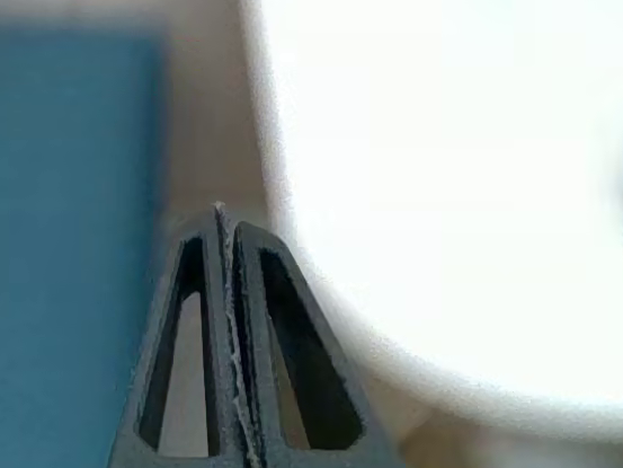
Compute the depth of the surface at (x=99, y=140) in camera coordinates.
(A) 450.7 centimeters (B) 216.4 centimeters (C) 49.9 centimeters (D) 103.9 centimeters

(D)

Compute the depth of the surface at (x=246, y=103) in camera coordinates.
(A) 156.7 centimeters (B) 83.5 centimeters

(A)

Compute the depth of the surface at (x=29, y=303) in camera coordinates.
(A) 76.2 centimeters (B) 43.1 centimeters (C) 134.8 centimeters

(A)

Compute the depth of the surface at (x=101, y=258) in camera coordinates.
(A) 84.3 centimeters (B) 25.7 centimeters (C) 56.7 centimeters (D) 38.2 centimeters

(A)

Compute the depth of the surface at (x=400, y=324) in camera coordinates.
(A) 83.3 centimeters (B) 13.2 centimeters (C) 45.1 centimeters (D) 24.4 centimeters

(C)

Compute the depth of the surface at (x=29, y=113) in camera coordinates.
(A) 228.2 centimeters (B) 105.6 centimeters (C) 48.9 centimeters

(B)

